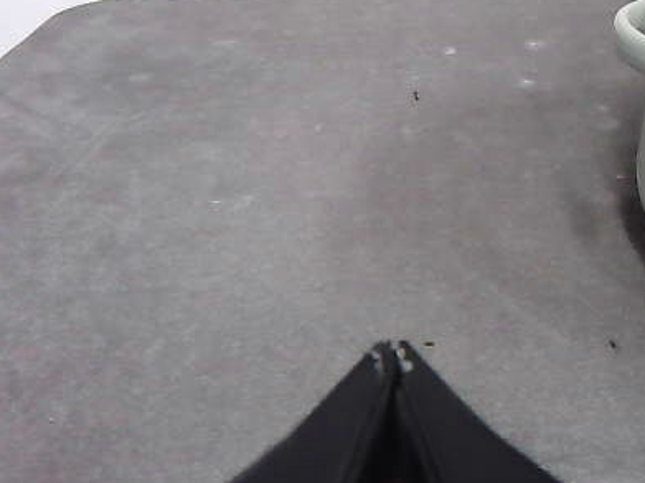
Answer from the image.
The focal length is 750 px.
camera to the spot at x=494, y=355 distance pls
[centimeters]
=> 29.8 cm.
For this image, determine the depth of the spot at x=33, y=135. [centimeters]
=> 53.3 cm.
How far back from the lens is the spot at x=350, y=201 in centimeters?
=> 41.0 cm.
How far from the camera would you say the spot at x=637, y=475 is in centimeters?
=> 24.3 cm.
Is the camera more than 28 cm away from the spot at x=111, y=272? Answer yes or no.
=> Yes.
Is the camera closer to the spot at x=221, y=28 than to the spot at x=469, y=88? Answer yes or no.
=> No.
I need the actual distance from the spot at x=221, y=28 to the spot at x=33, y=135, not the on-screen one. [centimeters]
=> 22.6 cm.
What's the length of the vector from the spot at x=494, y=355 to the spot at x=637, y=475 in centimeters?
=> 7.2 cm.
